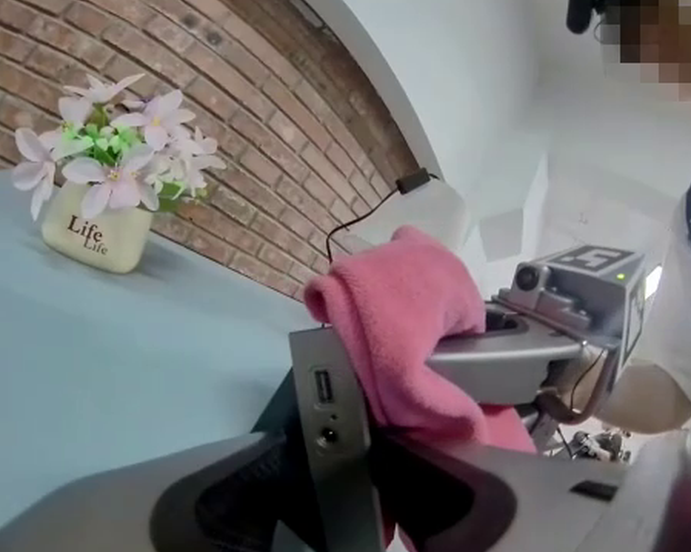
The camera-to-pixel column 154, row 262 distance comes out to 28.5 cm.
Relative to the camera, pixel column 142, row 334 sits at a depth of 14.3 cm.
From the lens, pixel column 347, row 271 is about 8.7 cm away.
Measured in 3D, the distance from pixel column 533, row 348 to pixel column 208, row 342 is 25.4 cm.
